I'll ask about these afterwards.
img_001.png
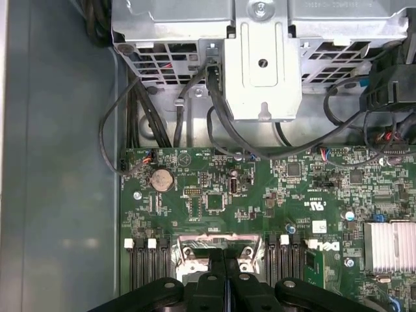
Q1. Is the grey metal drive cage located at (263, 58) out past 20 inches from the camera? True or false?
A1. False.

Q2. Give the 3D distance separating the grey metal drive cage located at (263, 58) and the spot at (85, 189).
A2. 5.8 inches.

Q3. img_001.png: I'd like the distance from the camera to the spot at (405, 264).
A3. 8.9 inches.

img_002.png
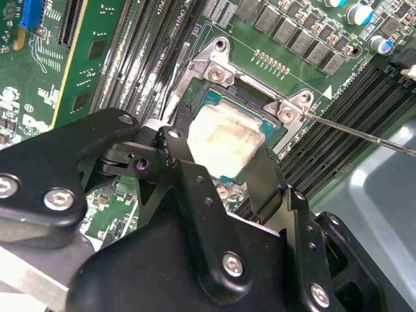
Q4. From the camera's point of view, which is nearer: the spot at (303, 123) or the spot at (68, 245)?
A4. The spot at (68, 245).

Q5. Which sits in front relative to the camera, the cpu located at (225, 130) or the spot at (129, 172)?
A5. The spot at (129, 172).

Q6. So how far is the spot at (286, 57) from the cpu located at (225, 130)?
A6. 2.0 inches.

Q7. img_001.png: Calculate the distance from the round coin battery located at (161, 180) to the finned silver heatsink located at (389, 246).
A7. 8.3 inches.

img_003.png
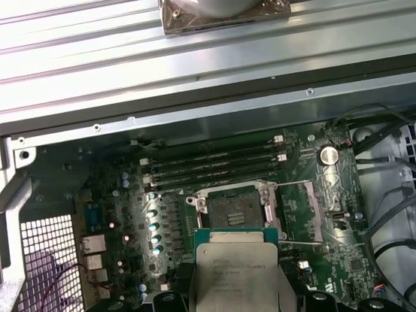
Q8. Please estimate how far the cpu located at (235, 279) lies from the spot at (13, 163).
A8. 6.3 inches.

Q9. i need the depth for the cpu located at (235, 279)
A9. 6.1 inches.

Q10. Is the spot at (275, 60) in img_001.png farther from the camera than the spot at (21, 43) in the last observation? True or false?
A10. False.

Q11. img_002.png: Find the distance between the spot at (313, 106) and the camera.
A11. 5.8 inches.

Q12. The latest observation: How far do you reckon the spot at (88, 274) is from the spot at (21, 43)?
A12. 11.5 inches.

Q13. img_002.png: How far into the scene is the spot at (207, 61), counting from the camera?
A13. 5.3 inches.

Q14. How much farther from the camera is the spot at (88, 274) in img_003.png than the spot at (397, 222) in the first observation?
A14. 3.1 inches.

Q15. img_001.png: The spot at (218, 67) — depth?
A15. 7.2 inches.

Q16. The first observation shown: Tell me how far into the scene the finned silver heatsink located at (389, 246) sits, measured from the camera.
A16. 8.9 inches.

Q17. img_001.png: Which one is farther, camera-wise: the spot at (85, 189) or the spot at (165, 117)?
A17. The spot at (165, 117).

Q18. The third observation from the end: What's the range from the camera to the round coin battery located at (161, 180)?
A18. 9.3 inches.

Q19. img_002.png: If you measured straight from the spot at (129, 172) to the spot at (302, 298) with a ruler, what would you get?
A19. 2.9 inches.

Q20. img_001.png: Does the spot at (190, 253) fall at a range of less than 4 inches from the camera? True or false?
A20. False.

